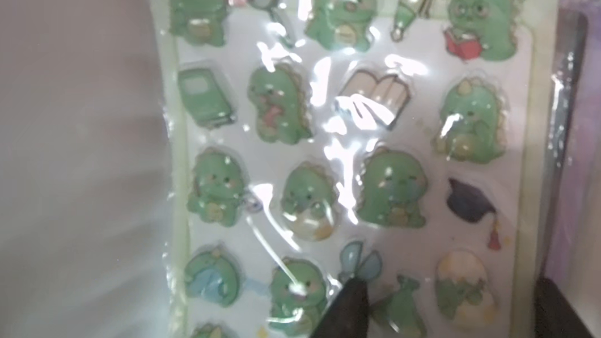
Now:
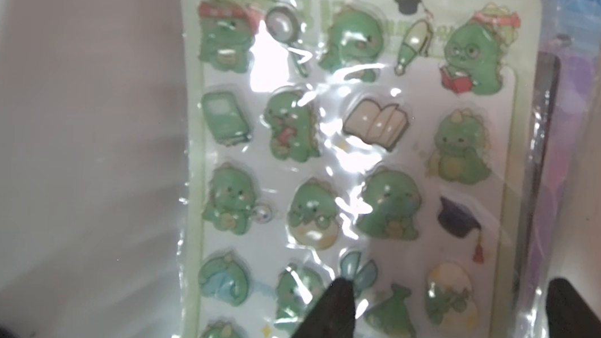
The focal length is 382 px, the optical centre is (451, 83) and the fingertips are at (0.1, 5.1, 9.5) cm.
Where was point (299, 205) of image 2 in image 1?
[291, 192]
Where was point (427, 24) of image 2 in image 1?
out of view
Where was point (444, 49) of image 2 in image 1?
[447, 8]
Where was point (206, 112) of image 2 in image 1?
[183, 92]
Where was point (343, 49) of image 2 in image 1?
[331, 13]
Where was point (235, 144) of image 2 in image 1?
[217, 127]
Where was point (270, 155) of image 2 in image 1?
[256, 138]
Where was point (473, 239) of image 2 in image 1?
[487, 224]
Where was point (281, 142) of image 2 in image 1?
[267, 122]
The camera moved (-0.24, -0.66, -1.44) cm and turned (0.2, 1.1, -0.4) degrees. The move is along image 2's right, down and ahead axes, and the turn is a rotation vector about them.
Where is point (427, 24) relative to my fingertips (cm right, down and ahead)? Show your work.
Match in image 1: out of view, so can't triangulate
Estimated depth ≈ 10.6 cm
Right of the camera = (x − centre x) × depth / focal length = (427 − 451) × 10.6 / 382 = -0.7 cm
Down from the camera = (y − centre y) × depth / focal length = (24 − 83) × 10.6 / 382 = -1.6 cm
Offset = (right, down, depth) − fingertips = (-0.7, -1.6, 10.6) − (0.1, 5.1, 9.5) = (-0.8, -6.7, 1.1) cm
Between the fingers? no
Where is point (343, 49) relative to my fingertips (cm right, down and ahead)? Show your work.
Match in image 1: (331, 13)
Lens distortion: small
With the camera's turn undone = (331, 13) rotated by (-0.2, -1.1, 0.4) degrees = (323, 13)
Shift in y = 13 − 49 = -36 px
Pixels from centre = 13 − 83 = -70 px
Depth = (focal length × move down − pixels from centre × move ahead) / shift = (382 × (-0.66) − (-70) × (-1.44)) / (-36) = (-252.12 − 100.8) / (-36) = -352.92 / (-36) = 9.8 cm
Right of the camera = (x − centre x) × depth / focal length = (343 − 451) × 9.8 / 382 = -2.8 cm
Down from the camera = (y − centre y) × depth / focal length = (49 − 83) × 9.8 / 382 = -0.9 cm
Offset = (right, down, depth) − fingertips = (-2.8, -0.9, 9.8) − (0.1, 5.1, 9.5) = (-2.9, -6.0, 0.3) cm
Between the fingers? no
